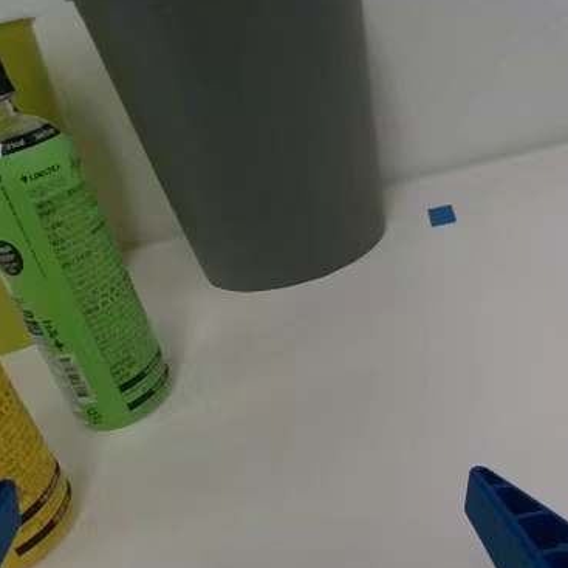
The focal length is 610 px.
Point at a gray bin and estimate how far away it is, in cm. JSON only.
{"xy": [249, 82], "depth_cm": 37.6}
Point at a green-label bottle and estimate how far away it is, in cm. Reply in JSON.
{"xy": [28, 195], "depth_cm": 29.0}
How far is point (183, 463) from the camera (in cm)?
30.8
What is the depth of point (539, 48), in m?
0.51
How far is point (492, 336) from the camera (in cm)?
32.5
